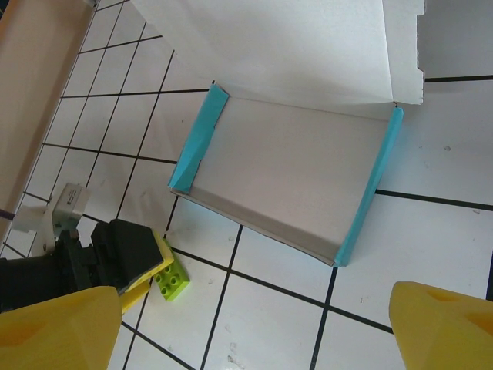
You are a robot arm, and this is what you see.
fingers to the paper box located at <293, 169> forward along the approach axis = 0.203 m.
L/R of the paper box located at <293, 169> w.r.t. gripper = Right.
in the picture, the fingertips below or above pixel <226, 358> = Above.
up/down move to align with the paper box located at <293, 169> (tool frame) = Down 0.043 m.
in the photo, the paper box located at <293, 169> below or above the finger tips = Above.
